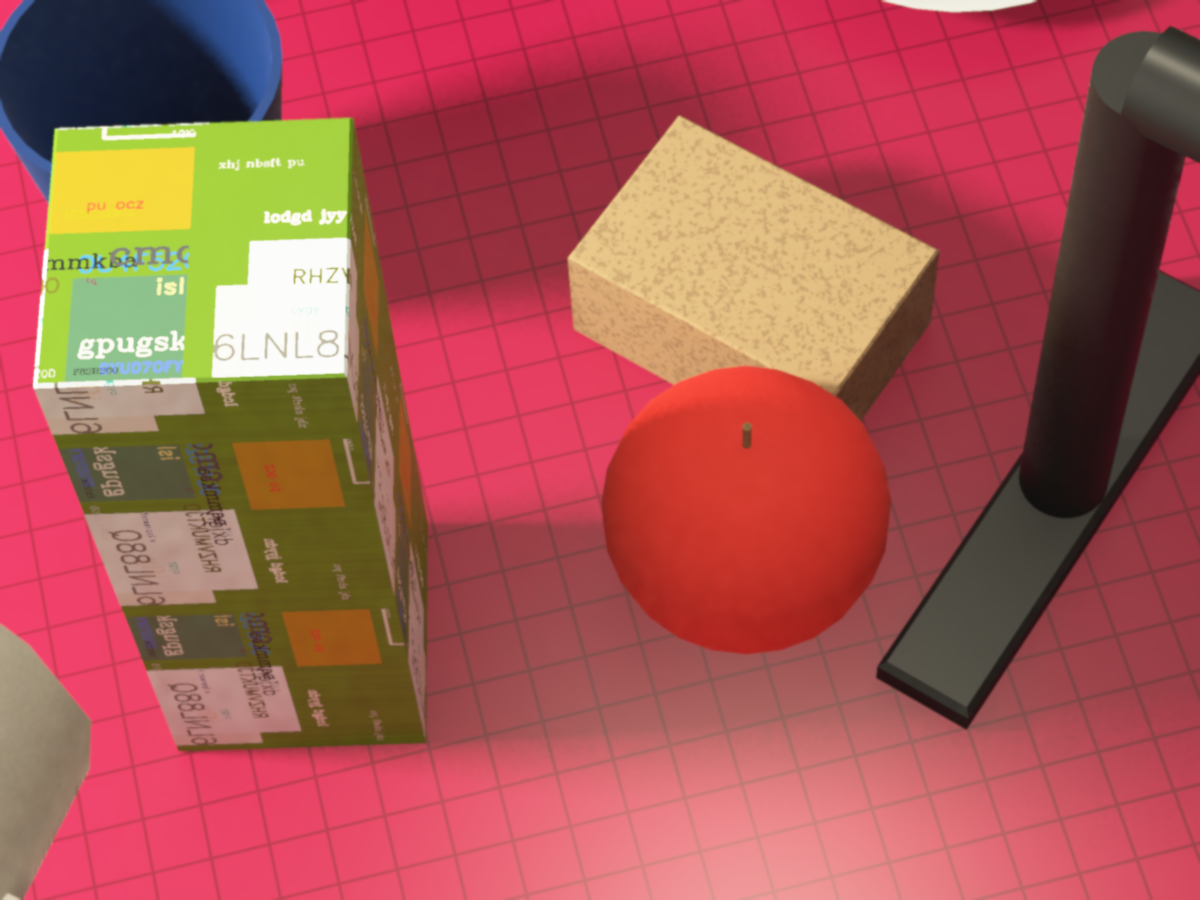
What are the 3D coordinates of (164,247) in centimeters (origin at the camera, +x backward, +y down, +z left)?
(-69.4, -4.7, 10.1)

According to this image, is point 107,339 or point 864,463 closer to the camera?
point 107,339

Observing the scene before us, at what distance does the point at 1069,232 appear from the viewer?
75.6 centimetres

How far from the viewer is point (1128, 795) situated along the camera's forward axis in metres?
0.84

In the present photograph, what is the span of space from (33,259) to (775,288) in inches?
9.38

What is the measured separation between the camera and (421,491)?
0.87 m

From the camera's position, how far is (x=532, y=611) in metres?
0.88

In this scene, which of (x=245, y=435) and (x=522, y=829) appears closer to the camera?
(x=245, y=435)

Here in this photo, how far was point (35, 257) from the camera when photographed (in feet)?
3.09

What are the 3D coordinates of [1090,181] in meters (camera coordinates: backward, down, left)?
(-0.729, -0.065, -0.119)

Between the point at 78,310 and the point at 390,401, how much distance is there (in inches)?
4.60

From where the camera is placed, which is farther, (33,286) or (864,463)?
(33,286)

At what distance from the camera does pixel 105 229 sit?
69.7cm

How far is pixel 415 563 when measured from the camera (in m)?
0.84

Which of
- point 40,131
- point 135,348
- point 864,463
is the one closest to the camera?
point 135,348

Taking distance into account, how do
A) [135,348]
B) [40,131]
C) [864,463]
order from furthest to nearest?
1. [40,131]
2. [864,463]
3. [135,348]

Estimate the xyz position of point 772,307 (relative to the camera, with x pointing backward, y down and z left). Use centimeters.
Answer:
(-87.5, -4.1, -5.0)

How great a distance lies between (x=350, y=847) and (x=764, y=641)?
0.13 metres

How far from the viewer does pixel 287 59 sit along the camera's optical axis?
38.45 inches

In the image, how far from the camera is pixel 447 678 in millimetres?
867

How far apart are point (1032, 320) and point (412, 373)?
0.19 m

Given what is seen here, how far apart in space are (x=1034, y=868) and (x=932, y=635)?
0.07 m

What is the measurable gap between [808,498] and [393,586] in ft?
0.39
